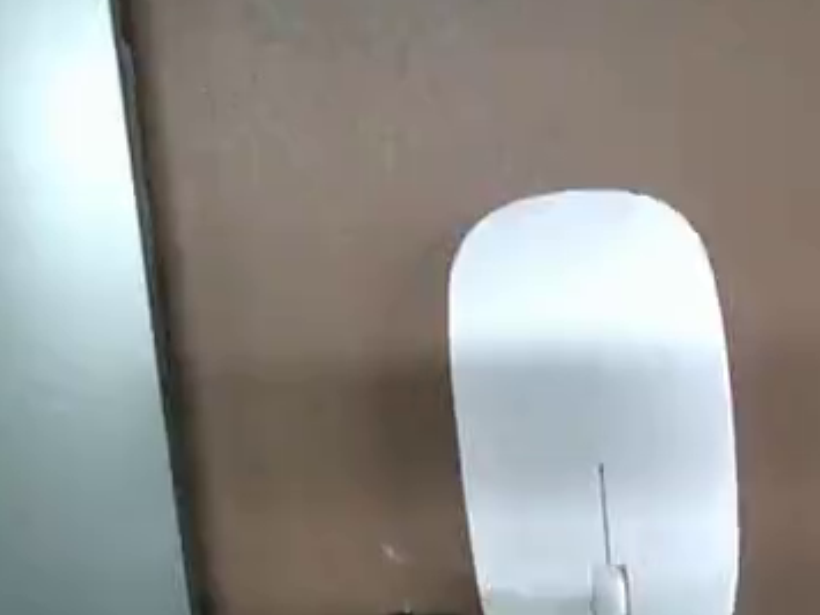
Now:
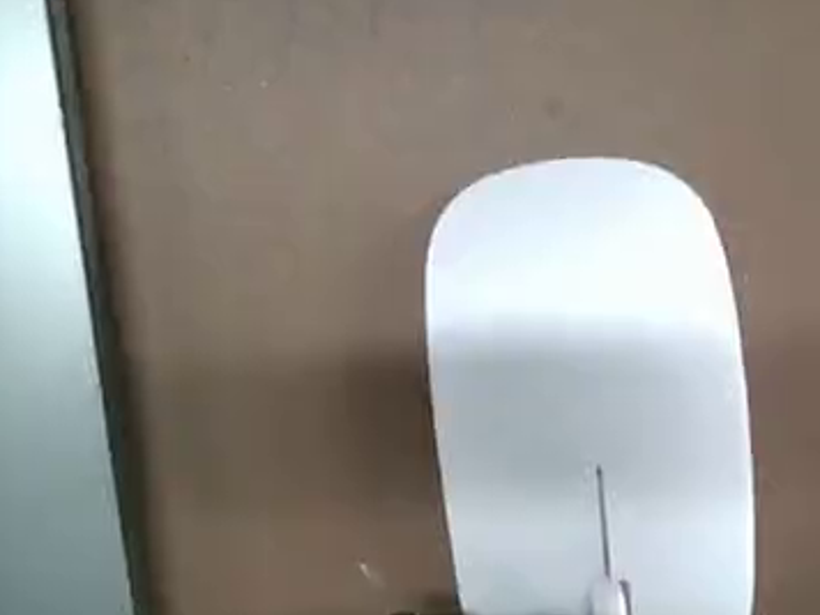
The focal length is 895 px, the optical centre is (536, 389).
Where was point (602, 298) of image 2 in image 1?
[604, 313]
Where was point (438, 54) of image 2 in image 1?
[459, 94]
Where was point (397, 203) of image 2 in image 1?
[421, 228]
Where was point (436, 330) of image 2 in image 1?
[458, 342]
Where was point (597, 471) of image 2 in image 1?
[600, 469]
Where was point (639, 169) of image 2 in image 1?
[635, 199]
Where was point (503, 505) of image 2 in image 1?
[515, 498]
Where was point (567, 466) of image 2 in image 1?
[573, 466]
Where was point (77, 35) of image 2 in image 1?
[138, 78]
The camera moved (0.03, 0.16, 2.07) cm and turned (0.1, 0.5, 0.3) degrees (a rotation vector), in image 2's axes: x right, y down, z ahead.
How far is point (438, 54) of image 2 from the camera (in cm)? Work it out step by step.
Match in image 1: (459, 94)
Lens distortion: small
Without the rotation = (459, 94) rotated by (-0.1, -0.5, -0.3) degrees = (450, 96)
Disparity in y = 96 - 54 = 42 px
Pixels from centre = 96 - 389 = -293 px
Depth = (focal length * move down - pixels from centre * move ahead) / disparity = (895 * 0.16 - (-293) * 2.07) / 42 = (143.2 - (-606.51)) / 42 = 749.71 / 42 = 17.9 cm
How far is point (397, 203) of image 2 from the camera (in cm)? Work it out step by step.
Match in image 1: (421, 228)
Lens distortion: small
Without the rotation = (421, 228) rotated by (-0.1, -0.5, -0.3) degrees = (412, 230)
Disparity in y = 230 - 203 = 27 px
Pixels from centre = 230 - 389 = -159 px
Depth = (focal length * move down - pixels from centre * move ahead) / disparity = (895 * 0.16 - (-159) * 2.07) / 27 = (143.2 - (-329.13)) / 27 = 472.33 / 27 = 17.5 cm
